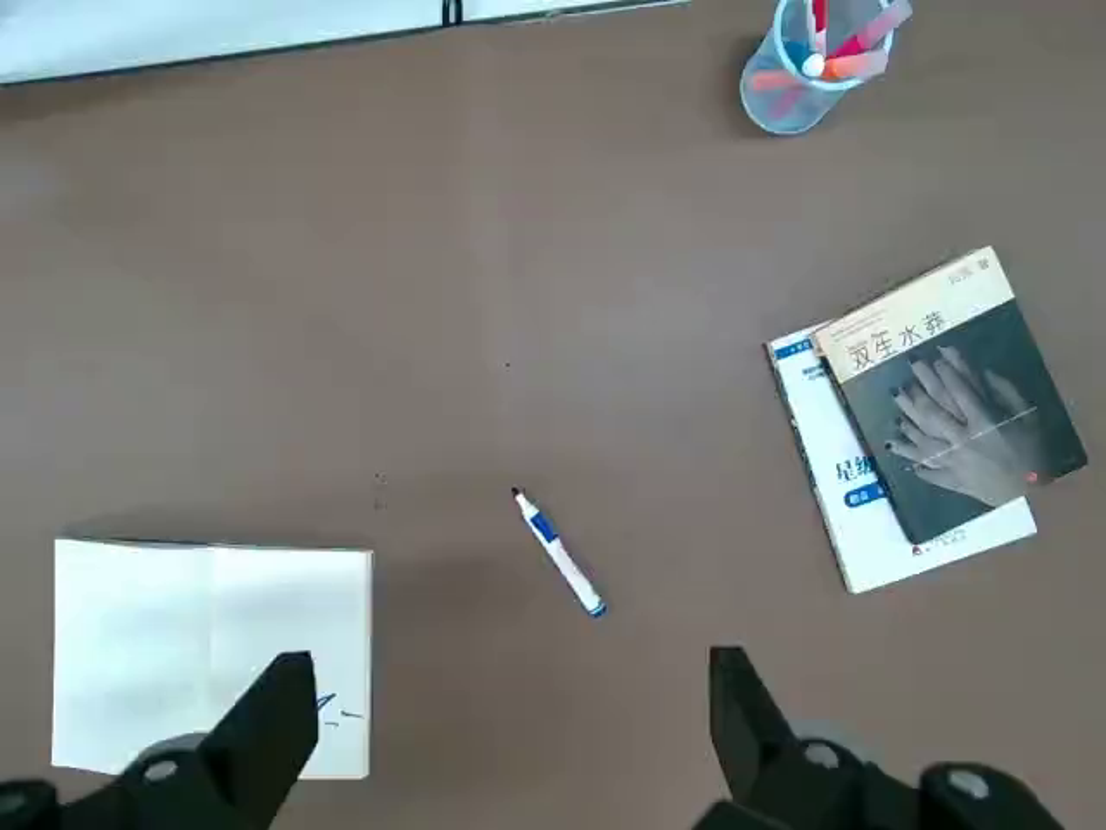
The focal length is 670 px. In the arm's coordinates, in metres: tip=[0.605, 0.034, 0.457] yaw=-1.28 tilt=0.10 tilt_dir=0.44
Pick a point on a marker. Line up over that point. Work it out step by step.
Marker: pixel (543, 528)
Spot straight below the gripper: (555, 469)
Gap right in the picture ~ -0.010 m
Gap up in the picture ~ -0.051 m
Picture right, in the arm's axes = (cos(yaw), sin(yaw)) = (cos(-1.28), sin(-1.28)) = (0.287, -0.958)
Picture up, in the arm's axes = (-sin(yaw), cos(yaw)) = (0.958, 0.287)
Move = gap right * picture right + gap up * picture up = -0.010 * (0.287, -0.958) + (-0.051) * (0.958, 0.287) = (-0.052, -0.005) m
New position = tip + move = (0.605, 0.034) + (-0.052, -0.005) = (0.553, 0.029) m
Length of the move = sqrt((-0.052)**2 + (-0.005)**2) = 0.052 m
Already lined up (within 0.02 m)? 0.052 >= 0.02, so no
